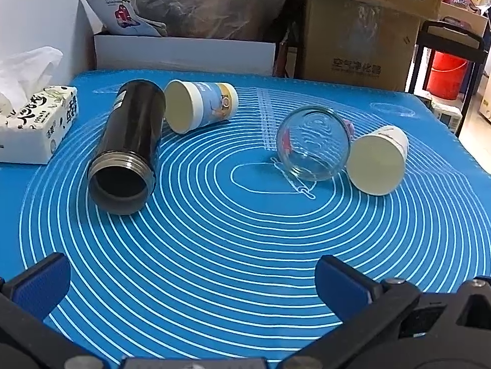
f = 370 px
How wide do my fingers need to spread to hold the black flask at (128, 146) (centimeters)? 5.6 cm
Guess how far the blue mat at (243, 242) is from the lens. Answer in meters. 0.323 m
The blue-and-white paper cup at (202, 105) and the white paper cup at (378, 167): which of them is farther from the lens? the blue-and-white paper cup
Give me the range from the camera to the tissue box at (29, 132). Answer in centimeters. 39.1 cm
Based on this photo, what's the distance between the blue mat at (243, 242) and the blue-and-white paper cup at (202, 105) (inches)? 7.9 in
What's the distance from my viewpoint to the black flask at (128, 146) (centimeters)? 34.1 cm
